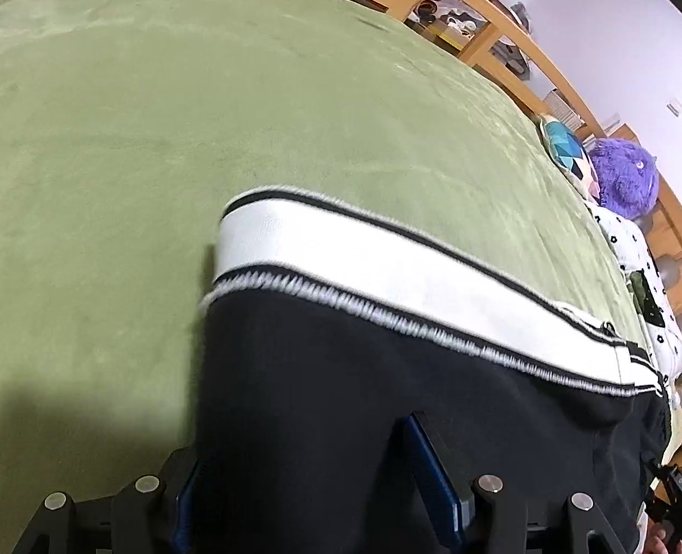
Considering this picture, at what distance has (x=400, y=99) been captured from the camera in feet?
1.192

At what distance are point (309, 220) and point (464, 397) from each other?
9.8 centimetres

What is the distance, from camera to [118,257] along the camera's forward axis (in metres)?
0.113

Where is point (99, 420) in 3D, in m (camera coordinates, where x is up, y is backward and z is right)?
(-0.043, -0.080, -0.078)

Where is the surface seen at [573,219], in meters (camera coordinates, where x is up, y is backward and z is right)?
(0.143, -0.584, 0.489)

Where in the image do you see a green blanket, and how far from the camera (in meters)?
[79, 170], 0.122 meters

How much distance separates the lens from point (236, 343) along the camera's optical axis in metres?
0.099

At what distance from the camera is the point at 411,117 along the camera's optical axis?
0.343 metres

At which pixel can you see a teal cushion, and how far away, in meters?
[566, 150], 0.876 meters

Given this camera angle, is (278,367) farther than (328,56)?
No

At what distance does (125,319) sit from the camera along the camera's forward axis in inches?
4.04

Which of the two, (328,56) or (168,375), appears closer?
(168,375)

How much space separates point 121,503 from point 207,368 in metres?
0.055

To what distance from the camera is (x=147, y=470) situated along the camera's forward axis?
0.263 feet

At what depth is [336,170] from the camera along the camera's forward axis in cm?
21.1

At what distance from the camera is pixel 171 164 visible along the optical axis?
150 mm

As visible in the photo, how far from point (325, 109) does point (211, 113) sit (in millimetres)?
101

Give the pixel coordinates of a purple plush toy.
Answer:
(624, 176)

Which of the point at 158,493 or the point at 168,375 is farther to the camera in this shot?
the point at 168,375

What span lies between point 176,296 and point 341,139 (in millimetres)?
174
